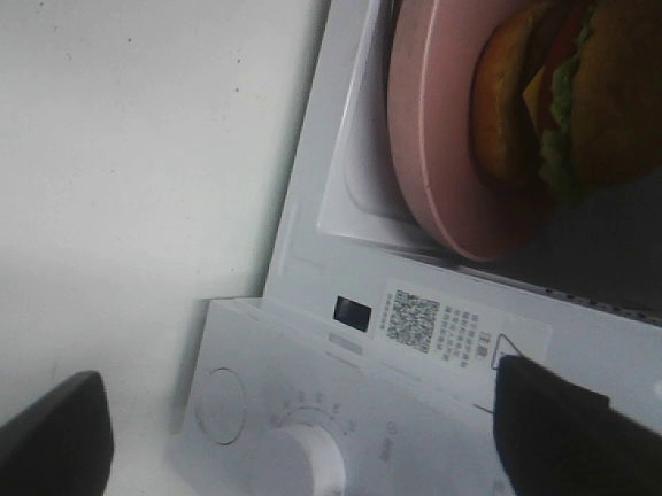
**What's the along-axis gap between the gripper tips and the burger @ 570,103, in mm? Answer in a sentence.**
The forward distance from the fingertips along the tool axis to the burger @ 570,103 is 193 mm.

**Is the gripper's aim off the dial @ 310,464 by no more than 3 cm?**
No

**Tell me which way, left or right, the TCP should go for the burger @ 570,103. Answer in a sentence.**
Horizontally, the burger @ 570,103 is offset from the gripper to the right.

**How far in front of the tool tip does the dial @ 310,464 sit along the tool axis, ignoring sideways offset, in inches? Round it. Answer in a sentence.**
Looking down the gripper's axis, the fingertips are behind the dial @ 310,464 by 3 in.

